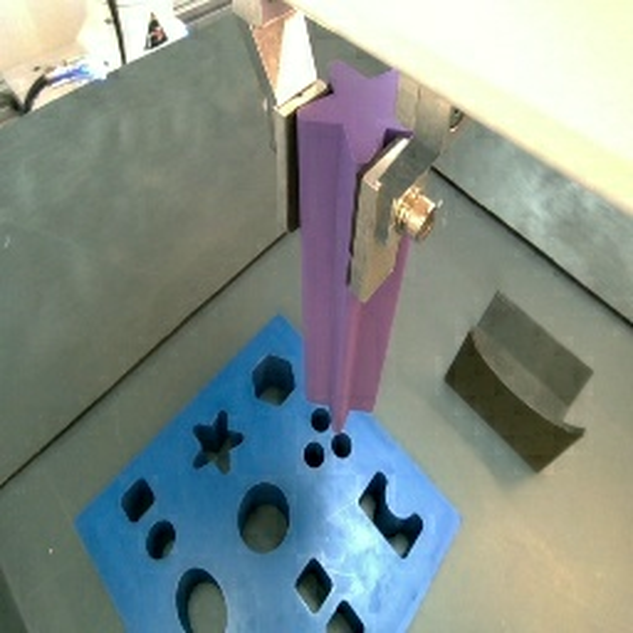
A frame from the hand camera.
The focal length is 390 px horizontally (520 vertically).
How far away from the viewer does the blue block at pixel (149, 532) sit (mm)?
313 millimeters.

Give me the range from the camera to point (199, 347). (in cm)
45.0 centimeters.

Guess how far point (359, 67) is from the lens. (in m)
0.576 meters.

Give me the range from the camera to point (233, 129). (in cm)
47.4 centimeters.

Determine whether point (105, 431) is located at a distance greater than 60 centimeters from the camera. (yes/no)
No.

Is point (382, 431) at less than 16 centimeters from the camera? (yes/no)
No.

